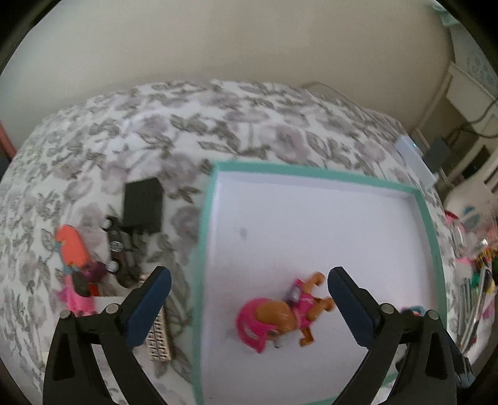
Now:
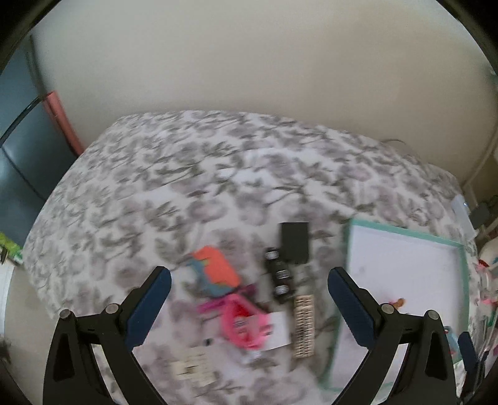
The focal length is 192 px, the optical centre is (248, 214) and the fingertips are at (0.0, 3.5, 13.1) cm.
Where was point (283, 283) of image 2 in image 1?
[114, 259]
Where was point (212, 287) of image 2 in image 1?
[66, 271]
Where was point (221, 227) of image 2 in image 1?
[85, 204]
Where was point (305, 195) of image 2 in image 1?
[168, 149]
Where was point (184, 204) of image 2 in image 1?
[63, 188]
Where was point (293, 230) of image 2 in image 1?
[137, 191]
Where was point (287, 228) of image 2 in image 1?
[130, 190]
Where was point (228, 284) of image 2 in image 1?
[75, 265]
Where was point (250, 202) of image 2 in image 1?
[113, 170]
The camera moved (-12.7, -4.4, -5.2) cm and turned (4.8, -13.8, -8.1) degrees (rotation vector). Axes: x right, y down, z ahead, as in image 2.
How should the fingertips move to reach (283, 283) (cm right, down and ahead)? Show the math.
Match in image 1: (114, 259)
Lens distortion: too large to triangulate
Depth by eye ≈ 20.9 cm
Right of the camera ≈ 4.1 cm
Down from the camera ≈ 8.1 cm
Offset = (right, down, depth) - fingertips = (4.1, 8.1, 20.9) - (0.0, 3.5, 13.1) = (4.1, 4.6, 7.8) cm
Between the fingers? no
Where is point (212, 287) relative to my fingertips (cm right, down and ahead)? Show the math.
Match in image 1: (66, 271)
Lens distortion: too large to triangulate
Depth by eye ≈ 22.5 cm
Right of the camera ≈ -4.5 cm
Down from the camera ≈ 9.2 cm
Offset = (right, down, depth) - fingertips = (-4.5, 9.2, 22.5) - (0.0, 3.5, 13.1) = (-4.5, 5.7, 9.4) cm
Between the fingers? no
